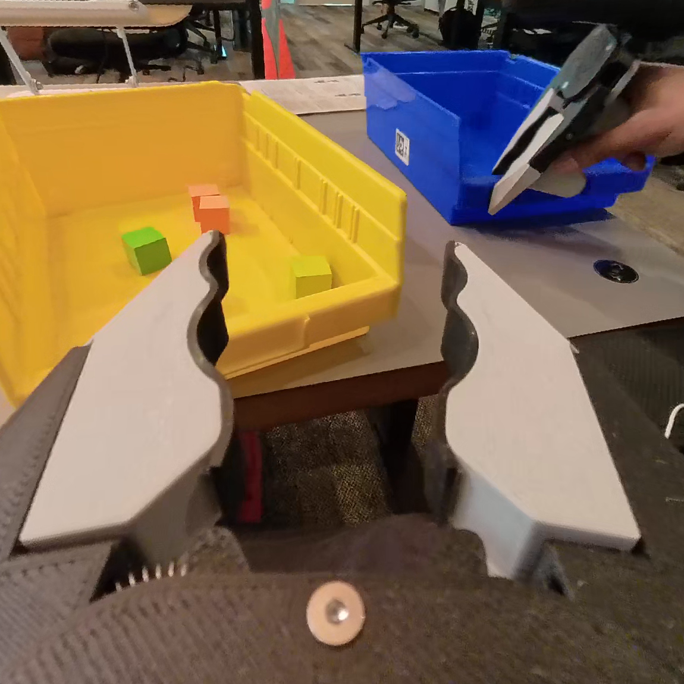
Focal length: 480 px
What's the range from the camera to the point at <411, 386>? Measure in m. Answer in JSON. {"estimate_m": 0.318}
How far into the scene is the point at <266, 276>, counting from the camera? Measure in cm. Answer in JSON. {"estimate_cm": 37.1}
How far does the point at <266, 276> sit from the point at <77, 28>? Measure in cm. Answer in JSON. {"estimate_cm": 241.7}
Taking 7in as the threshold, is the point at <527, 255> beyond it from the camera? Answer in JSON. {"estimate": true}
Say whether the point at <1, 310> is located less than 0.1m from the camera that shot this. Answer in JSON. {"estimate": false}
